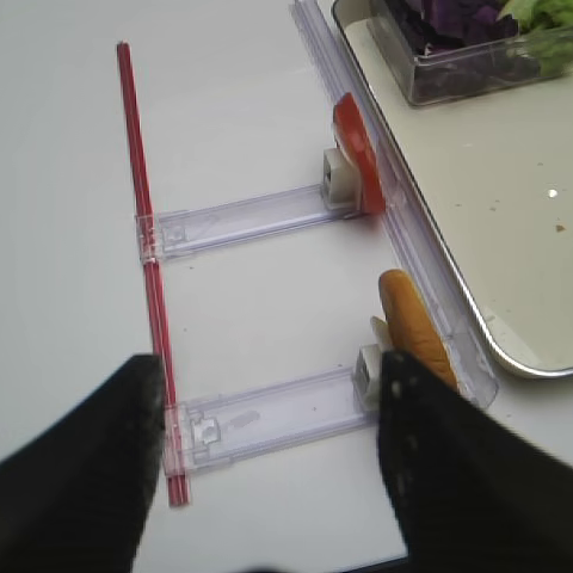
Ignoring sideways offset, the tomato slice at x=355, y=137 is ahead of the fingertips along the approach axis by 0.264 m.
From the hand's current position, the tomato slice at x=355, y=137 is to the right.
